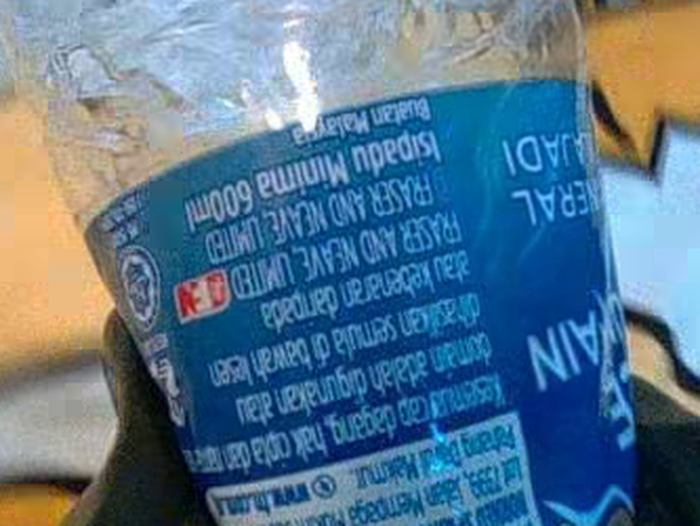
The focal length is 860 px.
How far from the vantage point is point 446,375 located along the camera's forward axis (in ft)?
0.22

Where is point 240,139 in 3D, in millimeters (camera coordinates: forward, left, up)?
(69, 9, 10)

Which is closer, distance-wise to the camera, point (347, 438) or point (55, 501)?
point (347, 438)

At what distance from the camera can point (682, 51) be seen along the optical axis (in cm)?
26.0

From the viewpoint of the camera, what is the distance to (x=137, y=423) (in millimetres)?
74

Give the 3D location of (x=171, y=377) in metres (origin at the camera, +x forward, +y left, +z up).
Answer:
(0.072, 0.015, -0.010)

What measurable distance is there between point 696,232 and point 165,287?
178 mm

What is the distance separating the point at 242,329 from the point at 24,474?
0.334 ft

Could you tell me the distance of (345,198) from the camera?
67 millimetres

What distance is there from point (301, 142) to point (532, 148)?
1.9cm

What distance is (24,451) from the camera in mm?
153

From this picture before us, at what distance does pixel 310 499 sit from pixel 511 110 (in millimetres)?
36

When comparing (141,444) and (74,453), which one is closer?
(141,444)

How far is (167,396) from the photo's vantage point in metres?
0.07

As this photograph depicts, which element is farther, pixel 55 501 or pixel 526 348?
pixel 55 501

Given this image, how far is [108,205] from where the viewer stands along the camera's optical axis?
75 mm

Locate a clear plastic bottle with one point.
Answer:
(339, 276)

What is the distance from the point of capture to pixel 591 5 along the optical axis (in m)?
0.27
